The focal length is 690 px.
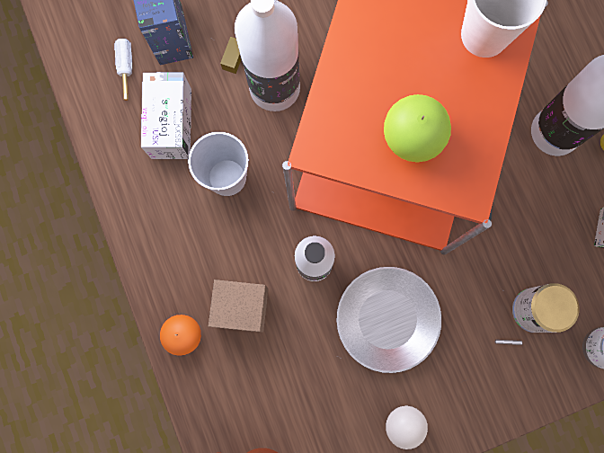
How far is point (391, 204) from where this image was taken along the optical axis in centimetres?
116.0

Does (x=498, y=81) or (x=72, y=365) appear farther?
(x=72, y=365)

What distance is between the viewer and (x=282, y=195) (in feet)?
3.860

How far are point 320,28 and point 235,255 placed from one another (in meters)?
0.428

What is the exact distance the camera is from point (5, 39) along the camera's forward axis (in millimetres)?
2210

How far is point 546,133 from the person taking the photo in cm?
112.5

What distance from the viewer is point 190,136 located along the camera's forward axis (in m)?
1.189

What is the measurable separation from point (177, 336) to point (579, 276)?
2.196ft

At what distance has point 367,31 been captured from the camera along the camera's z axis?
2.991 ft

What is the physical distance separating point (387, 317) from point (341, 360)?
0.103m

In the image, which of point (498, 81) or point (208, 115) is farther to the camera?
point (208, 115)

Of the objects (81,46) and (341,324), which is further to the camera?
(81,46)

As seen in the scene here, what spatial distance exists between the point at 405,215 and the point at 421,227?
34mm

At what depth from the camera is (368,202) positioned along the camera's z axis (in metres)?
1.161

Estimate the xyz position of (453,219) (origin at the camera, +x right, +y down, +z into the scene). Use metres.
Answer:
(0.257, -0.011, 1.166)

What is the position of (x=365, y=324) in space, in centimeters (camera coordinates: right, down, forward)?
(10.4, 16.1, 113.7)

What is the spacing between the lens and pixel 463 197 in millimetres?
875

